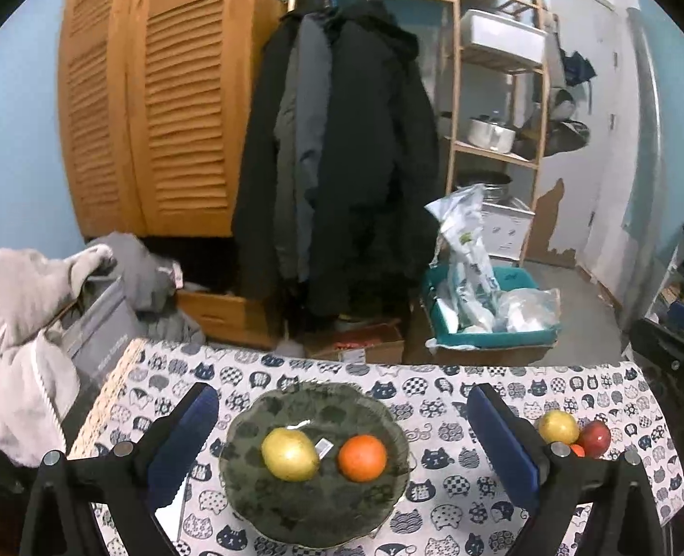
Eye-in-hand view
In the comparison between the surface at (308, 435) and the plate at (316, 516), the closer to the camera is the plate at (316, 516).
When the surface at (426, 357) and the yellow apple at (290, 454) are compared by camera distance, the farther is the surface at (426, 357).
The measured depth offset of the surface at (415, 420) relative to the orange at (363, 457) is 8.0 centimetres.
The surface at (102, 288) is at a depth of 49.6 centimetres.
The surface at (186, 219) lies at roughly 75.6 centimetres from the camera.
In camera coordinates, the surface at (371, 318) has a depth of 97.1 centimetres.
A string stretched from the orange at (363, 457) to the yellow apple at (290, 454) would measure 9.0 centimetres.
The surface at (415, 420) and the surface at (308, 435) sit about 16.1 centimetres from each other.
